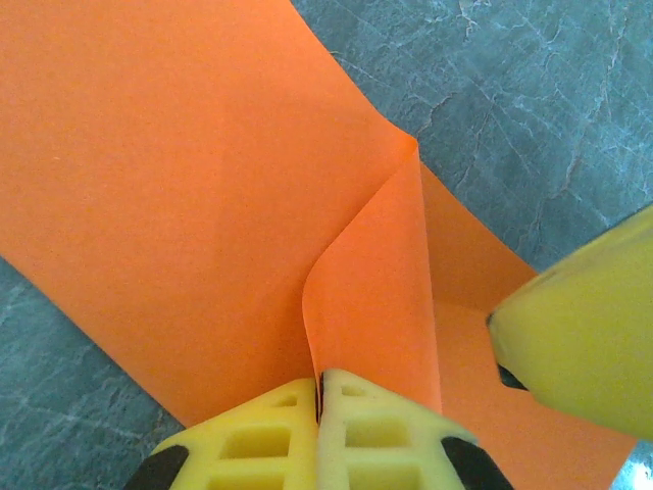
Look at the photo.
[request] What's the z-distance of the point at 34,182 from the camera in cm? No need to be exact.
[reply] 8 centimeters, roughly.
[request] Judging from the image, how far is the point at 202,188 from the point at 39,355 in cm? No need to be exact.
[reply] Around 5 centimeters.
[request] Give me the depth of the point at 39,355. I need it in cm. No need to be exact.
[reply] Maybe 8 centimeters.
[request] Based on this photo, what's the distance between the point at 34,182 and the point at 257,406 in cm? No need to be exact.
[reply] Close to 6 centimeters.
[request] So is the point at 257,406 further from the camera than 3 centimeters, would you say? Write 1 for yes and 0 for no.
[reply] 1
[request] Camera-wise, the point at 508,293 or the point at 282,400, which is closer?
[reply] Pretty sure it's the point at 282,400.
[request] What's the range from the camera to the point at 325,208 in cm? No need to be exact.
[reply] Roughly 11 centimeters from the viewpoint.
